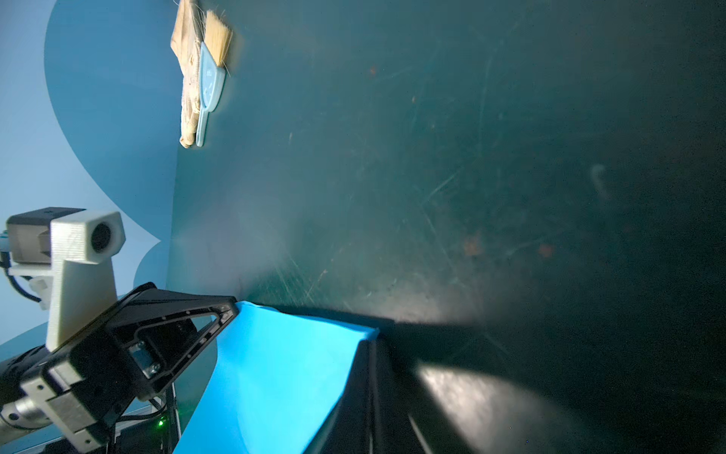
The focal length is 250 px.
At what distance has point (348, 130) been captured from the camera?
0.399ft

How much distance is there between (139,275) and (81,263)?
1.933ft

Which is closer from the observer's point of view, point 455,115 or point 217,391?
point 455,115

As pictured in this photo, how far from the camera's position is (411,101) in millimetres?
95

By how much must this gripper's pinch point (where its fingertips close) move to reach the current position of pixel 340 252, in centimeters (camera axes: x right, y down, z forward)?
(-1.1, -3.5, 2.7)

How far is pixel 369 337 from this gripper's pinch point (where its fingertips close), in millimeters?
8

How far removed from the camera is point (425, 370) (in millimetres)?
86

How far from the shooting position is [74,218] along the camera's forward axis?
171 mm

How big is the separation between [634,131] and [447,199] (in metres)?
0.043

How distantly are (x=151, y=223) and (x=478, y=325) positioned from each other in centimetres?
77.6

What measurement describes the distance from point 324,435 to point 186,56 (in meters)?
0.598

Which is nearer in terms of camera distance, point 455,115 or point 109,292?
point 455,115

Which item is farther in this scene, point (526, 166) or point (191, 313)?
point (191, 313)

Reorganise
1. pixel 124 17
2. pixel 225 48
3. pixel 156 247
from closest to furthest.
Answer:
pixel 225 48 < pixel 124 17 < pixel 156 247

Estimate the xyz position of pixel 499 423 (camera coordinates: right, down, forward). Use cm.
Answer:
(3.7, 5.2, 6.9)

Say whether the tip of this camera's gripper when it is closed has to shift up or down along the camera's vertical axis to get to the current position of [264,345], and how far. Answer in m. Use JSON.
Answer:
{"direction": "down", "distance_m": 0.031}

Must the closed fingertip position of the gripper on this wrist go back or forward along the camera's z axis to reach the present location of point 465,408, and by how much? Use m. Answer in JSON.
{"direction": "back", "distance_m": 0.020}

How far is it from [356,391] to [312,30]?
0.170m

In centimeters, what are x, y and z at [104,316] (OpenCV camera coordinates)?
(-18.2, 6.6, 17.9)

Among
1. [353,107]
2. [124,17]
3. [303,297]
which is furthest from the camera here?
[124,17]

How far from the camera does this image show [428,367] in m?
0.085

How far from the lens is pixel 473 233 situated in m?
0.076

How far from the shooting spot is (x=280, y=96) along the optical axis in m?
0.179

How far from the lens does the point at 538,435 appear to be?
0.063 meters

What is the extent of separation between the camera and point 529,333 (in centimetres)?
6.5

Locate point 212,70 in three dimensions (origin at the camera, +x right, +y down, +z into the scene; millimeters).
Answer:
(-183, -165, 310)
